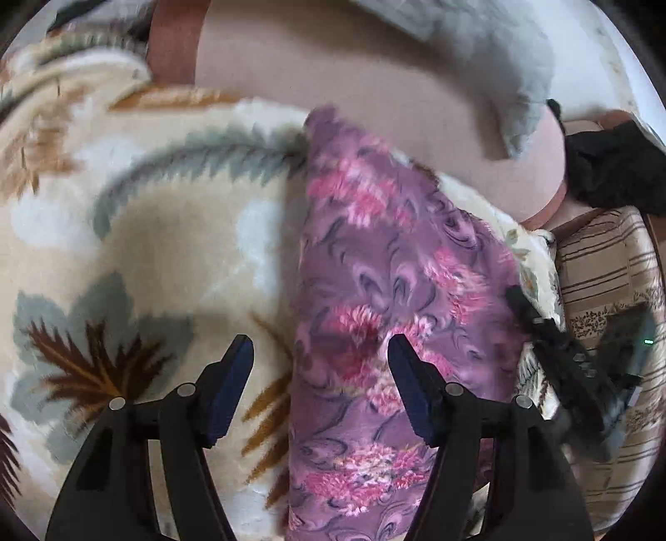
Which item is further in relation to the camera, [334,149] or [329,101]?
[329,101]

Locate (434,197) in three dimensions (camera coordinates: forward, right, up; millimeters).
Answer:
(195, 94, 63)

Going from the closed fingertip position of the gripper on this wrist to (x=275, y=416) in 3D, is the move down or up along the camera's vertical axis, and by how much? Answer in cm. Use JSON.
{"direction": "down", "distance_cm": 5.5}

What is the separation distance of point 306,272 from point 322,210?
1.56 inches

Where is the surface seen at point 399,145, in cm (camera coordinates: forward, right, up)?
(30.2, 10.3, 16.9)

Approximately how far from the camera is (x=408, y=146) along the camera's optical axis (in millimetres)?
302

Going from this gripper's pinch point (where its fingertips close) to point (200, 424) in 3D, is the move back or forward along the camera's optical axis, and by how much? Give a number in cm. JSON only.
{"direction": "back", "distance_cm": 6.9}

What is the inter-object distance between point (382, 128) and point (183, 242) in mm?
268

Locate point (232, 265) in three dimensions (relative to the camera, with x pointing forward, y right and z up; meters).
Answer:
(0.159, -0.059, 0.005)

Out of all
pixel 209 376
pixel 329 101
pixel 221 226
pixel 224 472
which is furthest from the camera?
pixel 329 101

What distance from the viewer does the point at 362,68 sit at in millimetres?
213

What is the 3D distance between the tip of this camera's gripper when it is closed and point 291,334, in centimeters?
3.5

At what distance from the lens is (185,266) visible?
0.15 meters

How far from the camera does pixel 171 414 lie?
59 millimetres

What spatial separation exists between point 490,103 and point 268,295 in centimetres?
34.3

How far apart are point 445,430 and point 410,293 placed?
0.10 meters

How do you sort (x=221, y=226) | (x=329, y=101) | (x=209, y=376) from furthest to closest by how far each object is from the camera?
(x=329, y=101)
(x=221, y=226)
(x=209, y=376)

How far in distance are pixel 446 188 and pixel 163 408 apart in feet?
1.19

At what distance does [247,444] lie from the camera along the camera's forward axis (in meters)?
0.13

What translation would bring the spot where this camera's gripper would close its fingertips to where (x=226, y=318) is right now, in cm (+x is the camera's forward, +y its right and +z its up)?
(1.7, -5.8, 0.6)

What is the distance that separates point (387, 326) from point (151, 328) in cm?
13.7

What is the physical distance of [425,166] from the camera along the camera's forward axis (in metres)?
0.31

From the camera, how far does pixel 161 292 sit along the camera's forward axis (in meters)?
0.14

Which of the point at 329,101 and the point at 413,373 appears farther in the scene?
the point at 329,101

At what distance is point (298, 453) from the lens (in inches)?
4.32

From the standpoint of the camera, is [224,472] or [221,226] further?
[221,226]

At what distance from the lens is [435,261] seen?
171 mm
